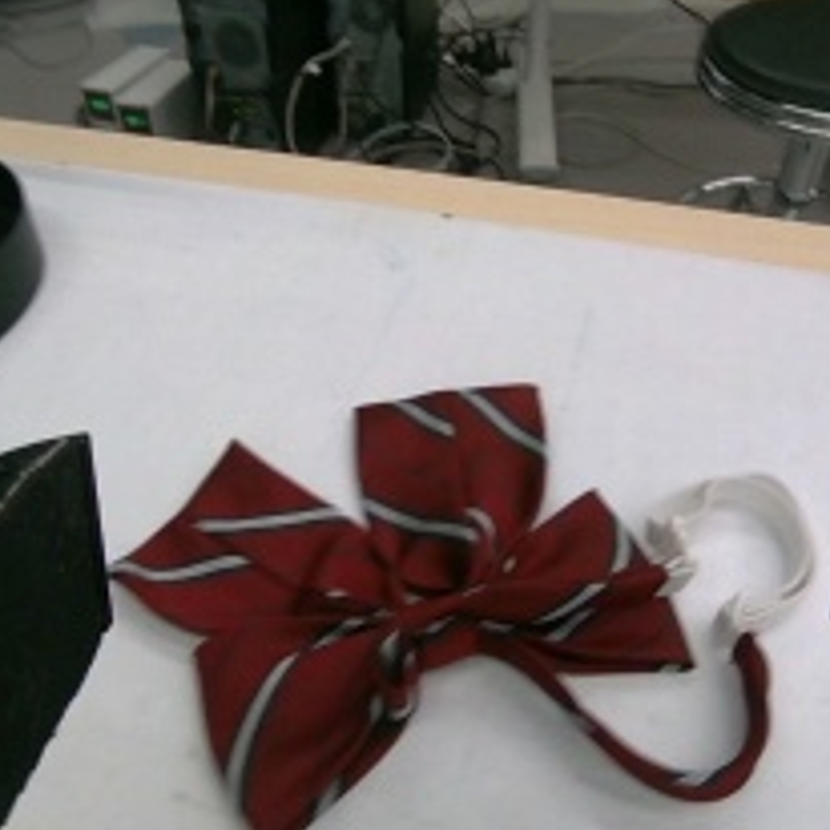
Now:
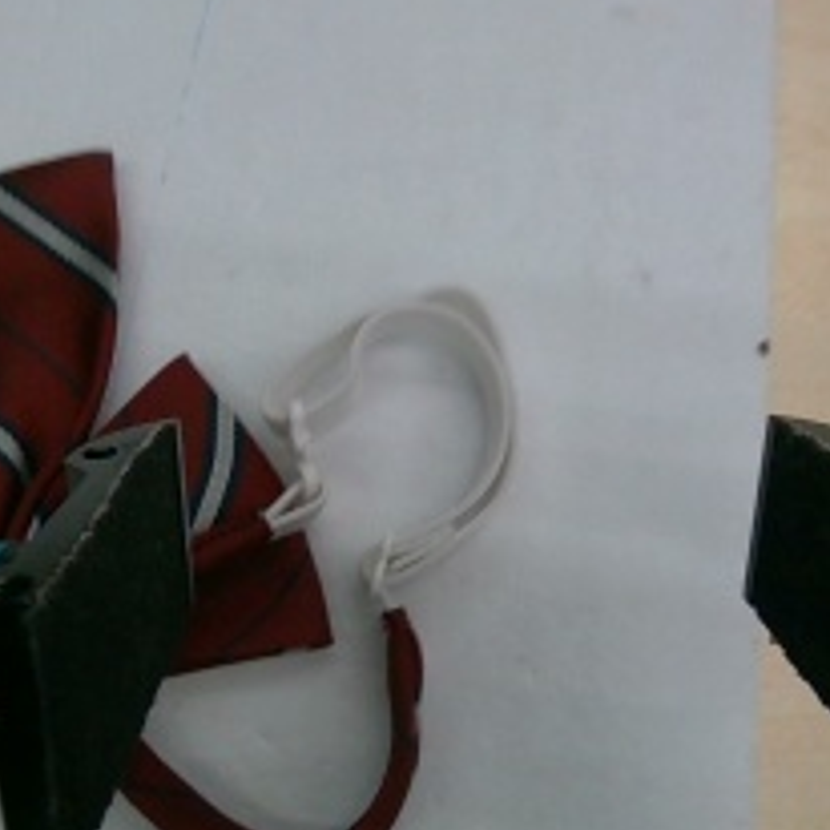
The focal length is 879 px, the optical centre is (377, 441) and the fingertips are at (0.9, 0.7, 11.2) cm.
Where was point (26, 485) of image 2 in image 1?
[497, 545]
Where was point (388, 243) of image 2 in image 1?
[713, 453]
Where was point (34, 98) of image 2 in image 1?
[481, 360]
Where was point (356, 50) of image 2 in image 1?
[680, 356]
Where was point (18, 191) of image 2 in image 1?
[487, 397]
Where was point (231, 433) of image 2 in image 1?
[625, 536]
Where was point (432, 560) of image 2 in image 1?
[770, 615]
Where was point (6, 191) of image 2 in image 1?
[481, 397]
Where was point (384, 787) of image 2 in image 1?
[749, 740]
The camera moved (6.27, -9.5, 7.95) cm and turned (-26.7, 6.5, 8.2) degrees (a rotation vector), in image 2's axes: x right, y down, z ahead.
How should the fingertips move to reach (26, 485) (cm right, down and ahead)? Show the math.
Match in image 1: (497, 545)
Lens distortion: small
Without the rotation = (497, 545) rotated by (26.7, -6.5, -8.2) degrees = (383, 112)
Disparity in y = 112 - 485 = -373 px
Pixels from centre = 112 - 441 = -329 px
Depth = (focal length * move down - pixels from centre * move ahead) / disparity = (879 * (-9.5) - (-329) * 7.95) / (-373) = (-8350.5 - (-2615.55)) / (-373) = -5734.95 / (-373) = 15.4 cm
Right of the camera = (x - centre x) * depth / focal length = (26 - 377) * 15.4 / 879 = -6.1 cm
Down from the camera = (y - centre y) * depth / focal length = (485 - 441) * 15.4 / 879 = 0.8 cm
Offset = (right, down, depth) - fingertips = (-6.1, 0.8, 15.4) - (0.9, 0.7, 11.2) = (-7.0, 0.1, 4.2) cm
Between the fingers? no
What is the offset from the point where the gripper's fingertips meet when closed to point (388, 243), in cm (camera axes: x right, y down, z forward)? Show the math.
Match in image 1: (713, 453)
Lens distortion: small
Without the rotation = (713, 453) rotated by (26.7, -6.5, -8.2) degrees = (602, -25)
Disparity in y = -25 - 243 = -268 px
Pixels from centre = -25 - 441 = -466 px
Depth = (focal length * move down - pixels from centre * move ahead) / disparity = (879 * (-9.5) - (-466) * 7.95) / (-268) = (-8350.5 - (-3704.7)) / (-268) = -4645.8 / (-268) = 17.3 cm
Right of the camera = (x - centre x) * depth / focal length = (388 - 377) * 17.3 / 879 = 0.2 cm
Down from the camera = (y - centre y) * depth / focal length = (243 - 441) * 17.3 / 879 = -3.9 cm
Offset = (right, down, depth) - fingertips = (0.2, -3.9, 17.3) - (0.9, 0.7, 11.2) = (-0.7, -4.6, 6.1) cm
Between the fingers? no
